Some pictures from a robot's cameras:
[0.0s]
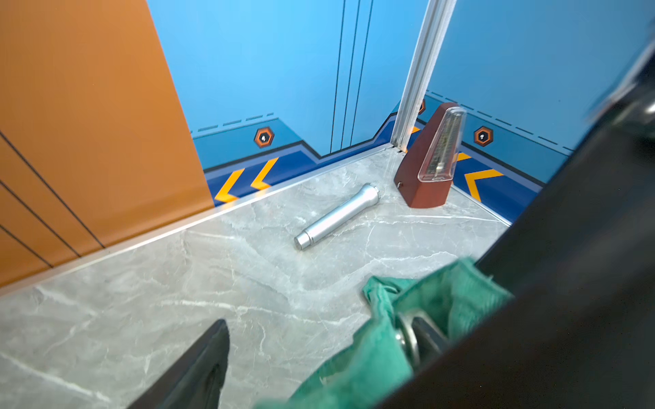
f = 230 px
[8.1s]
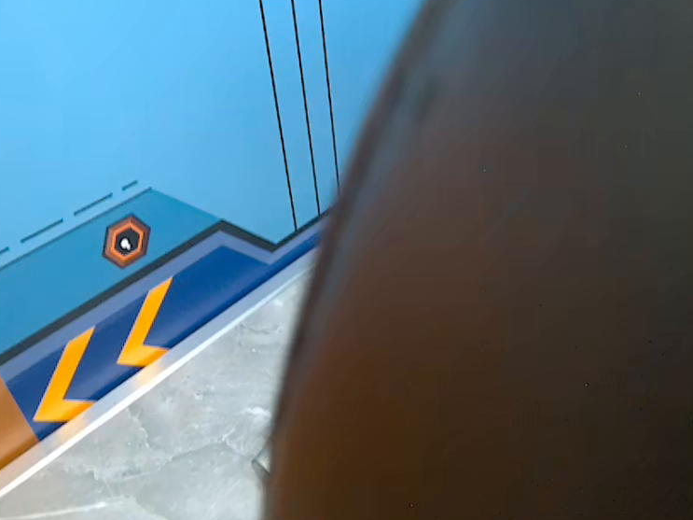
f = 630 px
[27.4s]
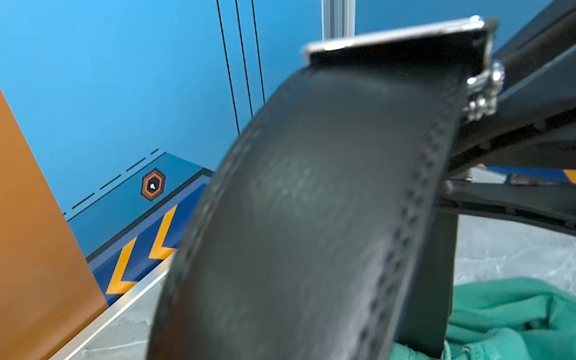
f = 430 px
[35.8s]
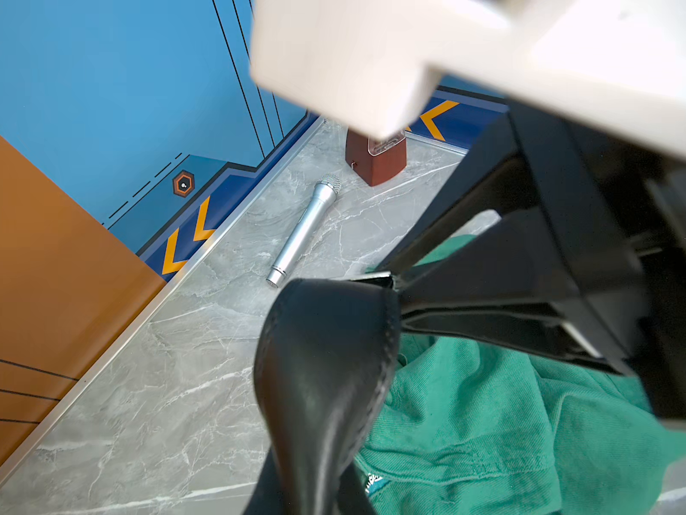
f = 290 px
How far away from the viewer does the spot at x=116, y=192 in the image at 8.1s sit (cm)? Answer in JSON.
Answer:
{"estimate_cm": 54.2}
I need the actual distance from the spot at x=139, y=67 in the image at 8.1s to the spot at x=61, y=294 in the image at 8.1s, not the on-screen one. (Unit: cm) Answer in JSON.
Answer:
{"estimate_cm": 18.7}
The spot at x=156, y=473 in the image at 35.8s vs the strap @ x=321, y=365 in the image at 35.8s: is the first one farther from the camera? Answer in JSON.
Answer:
{"estimate": true}
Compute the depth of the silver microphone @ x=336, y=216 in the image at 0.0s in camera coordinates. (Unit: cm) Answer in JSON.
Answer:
{"estimate_cm": 45.9}
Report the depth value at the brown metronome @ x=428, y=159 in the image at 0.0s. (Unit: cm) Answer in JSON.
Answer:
{"estimate_cm": 47.9}
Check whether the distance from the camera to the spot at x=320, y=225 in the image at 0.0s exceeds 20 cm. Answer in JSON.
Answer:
{"estimate": true}
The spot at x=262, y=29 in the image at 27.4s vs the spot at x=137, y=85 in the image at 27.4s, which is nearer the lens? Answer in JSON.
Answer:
{"estimate": "spot at x=137, y=85 in the image at 27.4s"}
